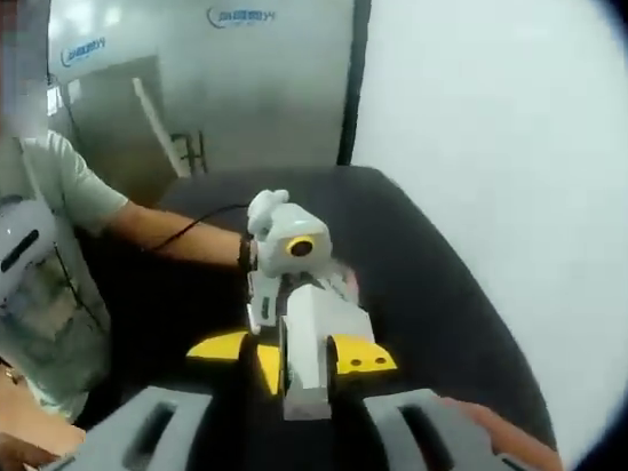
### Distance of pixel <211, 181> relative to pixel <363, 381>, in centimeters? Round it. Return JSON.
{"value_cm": 68}

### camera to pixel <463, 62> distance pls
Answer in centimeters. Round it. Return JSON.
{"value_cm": 35}

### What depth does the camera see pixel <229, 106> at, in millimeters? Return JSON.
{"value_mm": 758}

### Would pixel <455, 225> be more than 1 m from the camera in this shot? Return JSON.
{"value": false}

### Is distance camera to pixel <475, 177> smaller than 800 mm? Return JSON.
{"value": true}

